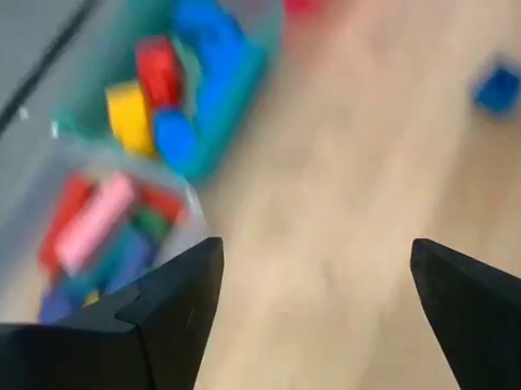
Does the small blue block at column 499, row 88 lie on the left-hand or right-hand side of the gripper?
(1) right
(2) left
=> 1
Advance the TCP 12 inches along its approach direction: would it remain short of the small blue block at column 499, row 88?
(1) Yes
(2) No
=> 2
